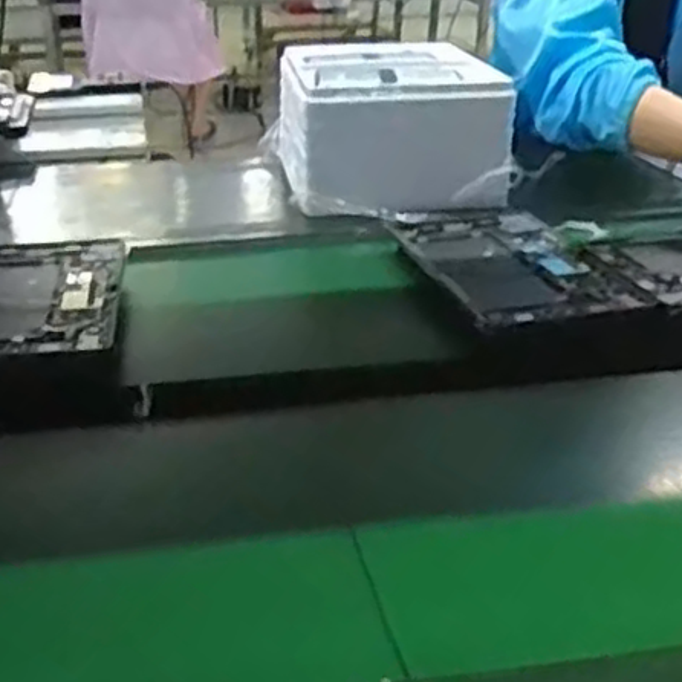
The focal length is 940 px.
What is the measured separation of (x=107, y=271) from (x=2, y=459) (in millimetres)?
274

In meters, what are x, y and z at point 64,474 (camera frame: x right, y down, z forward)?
(-0.217, 0.105, 0.715)

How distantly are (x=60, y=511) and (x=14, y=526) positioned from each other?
1.47 inches

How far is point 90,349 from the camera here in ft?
2.544

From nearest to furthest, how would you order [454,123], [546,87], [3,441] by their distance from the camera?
[3,441], [454,123], [546,87]

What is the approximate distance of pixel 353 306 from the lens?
963 mm

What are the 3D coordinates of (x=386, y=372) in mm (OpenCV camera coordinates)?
(37, 28, 809)

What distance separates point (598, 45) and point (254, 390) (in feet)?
2.121

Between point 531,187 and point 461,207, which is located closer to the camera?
point 461,207

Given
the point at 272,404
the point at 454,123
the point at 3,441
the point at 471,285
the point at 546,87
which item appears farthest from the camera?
the point at 546,87

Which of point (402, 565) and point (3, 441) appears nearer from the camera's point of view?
point (402, 565)

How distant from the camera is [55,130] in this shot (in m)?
1.609

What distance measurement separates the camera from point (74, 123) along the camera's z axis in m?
1.626

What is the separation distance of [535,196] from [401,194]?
0.216 meters

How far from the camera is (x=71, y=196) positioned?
53.05 inches

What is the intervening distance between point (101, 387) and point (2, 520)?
0.494 ft

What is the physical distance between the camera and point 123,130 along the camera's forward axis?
5.600ft

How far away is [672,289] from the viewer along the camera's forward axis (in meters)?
0.884

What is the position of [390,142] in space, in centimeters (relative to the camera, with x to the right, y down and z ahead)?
(5.3, -21.8, 106.5)

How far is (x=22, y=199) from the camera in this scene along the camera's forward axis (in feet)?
4.132

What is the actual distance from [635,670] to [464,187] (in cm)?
68.3

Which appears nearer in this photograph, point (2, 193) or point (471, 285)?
point (471, 285)

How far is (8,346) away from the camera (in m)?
0.771
